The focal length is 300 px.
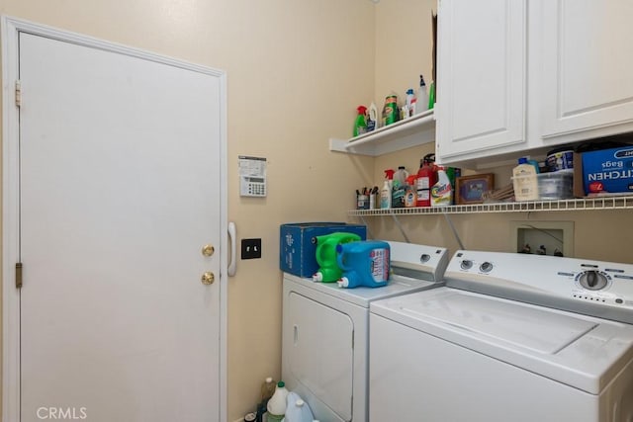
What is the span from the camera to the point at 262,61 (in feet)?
6.35

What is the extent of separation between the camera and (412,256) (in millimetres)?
1716

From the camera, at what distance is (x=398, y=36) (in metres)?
2.21

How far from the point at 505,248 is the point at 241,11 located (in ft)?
6.82

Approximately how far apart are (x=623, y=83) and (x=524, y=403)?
3.29 feet

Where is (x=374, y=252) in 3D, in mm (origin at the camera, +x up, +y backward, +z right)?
(-214, -1533, 298)

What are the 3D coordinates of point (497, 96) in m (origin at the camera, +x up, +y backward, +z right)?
(0.48, -1.24, 0.75)

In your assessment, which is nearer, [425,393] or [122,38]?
[425,393]

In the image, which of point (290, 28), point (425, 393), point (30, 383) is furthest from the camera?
point (290, 28)

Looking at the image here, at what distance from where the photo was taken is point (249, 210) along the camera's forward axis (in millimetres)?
1893

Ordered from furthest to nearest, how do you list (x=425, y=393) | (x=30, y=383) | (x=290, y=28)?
(x=290, y=28) → (x=30, y=383) → (x=425, y=393)

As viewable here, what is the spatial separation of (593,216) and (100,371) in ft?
7.89

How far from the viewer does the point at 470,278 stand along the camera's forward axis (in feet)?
4.55

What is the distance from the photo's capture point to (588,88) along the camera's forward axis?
0.99m

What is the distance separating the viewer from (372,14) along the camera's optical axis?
94.8 inches

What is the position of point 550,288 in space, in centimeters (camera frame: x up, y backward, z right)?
(-29, -112, 88)

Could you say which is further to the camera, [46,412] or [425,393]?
[46,412]

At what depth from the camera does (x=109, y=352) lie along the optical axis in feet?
4.91

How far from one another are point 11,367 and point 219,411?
40.5 inches

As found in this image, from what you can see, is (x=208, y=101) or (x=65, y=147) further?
(x=208, y=101)

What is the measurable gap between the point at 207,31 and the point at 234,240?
1253mm

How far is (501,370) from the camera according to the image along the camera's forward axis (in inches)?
32.0

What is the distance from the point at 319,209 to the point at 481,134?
3.78 feet
